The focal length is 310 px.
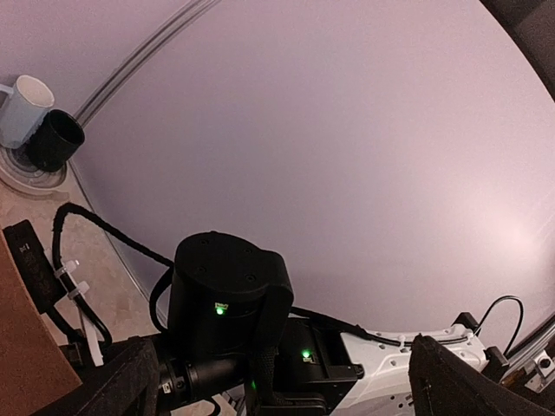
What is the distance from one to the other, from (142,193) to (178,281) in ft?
1.634

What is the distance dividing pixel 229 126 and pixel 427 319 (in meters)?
0.527

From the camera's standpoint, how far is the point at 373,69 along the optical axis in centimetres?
50.8

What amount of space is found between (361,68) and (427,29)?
0.174 metres

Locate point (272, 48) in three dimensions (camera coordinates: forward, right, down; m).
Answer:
(0.538, -0.011, -0.308)

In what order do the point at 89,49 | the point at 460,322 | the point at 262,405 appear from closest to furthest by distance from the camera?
1. the point at 262,405
2. the point at 460,322
3. the point at 89,49

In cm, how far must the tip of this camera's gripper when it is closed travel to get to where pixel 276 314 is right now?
7.5

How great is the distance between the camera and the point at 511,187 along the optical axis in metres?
0.470

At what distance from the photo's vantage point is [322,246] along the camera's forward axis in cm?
53.8

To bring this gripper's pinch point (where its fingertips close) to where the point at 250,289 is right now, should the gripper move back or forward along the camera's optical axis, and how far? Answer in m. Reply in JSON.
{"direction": "forward", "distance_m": 0.059}

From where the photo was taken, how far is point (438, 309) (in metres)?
0.506

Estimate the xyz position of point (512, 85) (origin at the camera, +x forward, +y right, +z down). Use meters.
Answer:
(0.457, 0.472, -0.249)

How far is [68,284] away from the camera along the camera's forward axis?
135 millimetres

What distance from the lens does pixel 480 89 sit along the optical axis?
47.2 centimetres

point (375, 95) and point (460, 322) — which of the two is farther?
point (375, 95)

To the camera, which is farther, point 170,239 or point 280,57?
point 170,239

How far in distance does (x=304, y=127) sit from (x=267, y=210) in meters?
0.162

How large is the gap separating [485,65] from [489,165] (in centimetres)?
20.4

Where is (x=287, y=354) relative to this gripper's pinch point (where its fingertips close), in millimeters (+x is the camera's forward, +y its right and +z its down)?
(108, 5, 54)

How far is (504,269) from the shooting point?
0.478m

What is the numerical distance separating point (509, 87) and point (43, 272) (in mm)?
731

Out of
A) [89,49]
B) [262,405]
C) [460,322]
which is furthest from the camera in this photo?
[89,49]

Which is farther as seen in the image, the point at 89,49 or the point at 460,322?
the point at 89,49

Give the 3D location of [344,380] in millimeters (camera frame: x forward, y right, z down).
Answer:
(192, 47, 122)

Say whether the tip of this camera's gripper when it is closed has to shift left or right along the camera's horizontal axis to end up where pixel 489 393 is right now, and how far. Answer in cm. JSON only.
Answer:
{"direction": "right", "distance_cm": 5.0}

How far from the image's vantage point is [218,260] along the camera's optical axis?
164mm

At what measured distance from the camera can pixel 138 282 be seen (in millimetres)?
537
